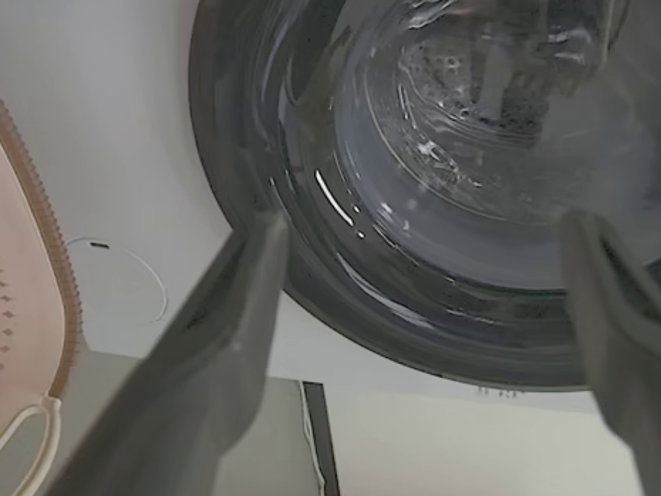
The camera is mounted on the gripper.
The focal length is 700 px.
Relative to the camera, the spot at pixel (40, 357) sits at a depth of 56 cm.
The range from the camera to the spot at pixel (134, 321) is 73 cm.
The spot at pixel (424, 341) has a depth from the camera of 61 cm.
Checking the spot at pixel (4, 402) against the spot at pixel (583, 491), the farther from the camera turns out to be the spot at pixel (583, 491).
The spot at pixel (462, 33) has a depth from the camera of 48 cm.
